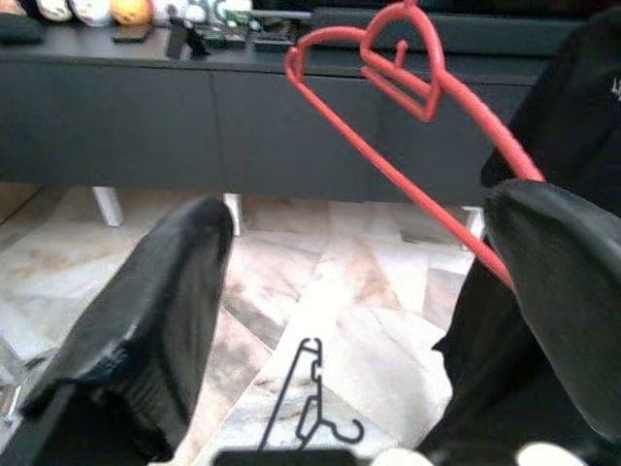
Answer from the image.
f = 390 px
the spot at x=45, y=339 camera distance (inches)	40
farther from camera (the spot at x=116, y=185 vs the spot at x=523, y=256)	spot at x=116, y=185
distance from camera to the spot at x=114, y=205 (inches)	50
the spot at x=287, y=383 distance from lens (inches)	37
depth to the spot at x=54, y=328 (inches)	41
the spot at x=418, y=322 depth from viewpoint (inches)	44
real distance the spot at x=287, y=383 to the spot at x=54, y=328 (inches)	26
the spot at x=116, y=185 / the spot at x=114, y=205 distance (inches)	9
